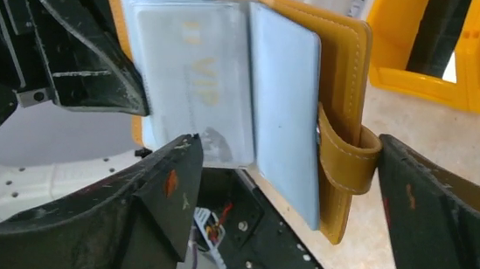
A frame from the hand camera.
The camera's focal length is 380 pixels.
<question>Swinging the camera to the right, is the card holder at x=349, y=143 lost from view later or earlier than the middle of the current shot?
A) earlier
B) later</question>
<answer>B) later</answer>
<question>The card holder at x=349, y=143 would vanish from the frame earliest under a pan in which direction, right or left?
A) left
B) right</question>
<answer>A) left</answer>
